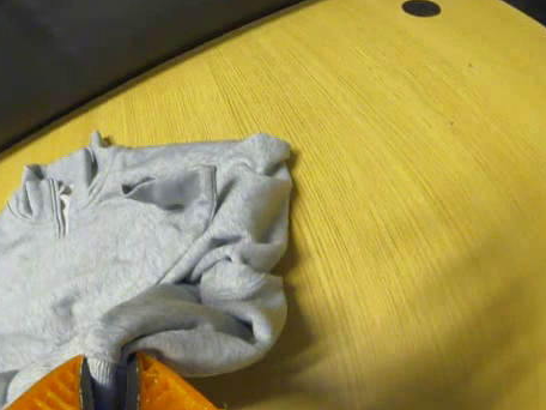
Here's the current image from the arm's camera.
Prompt: How much further from the lens than the spot at (286,361) is the spot at (216,205) in cm?
Response: 4.3 cm

Prompt: How much distance lies between the spot at (232,40) and the spot at (286,361), point to point in cm?
Response: 49.9 cm

Prompt: Which is nearest the camera out of the spot at (232,40) and the spot at (244,380)?
Response: The spot at (244,380)

Prompt: Which is closest to the camera between the spot at (362,164) and the spot at (204,91)?
Response: The spot at (362,164)

Prompt: Estimate depth: the spot at (110,277). (in cm)
Response: 28.7 cm

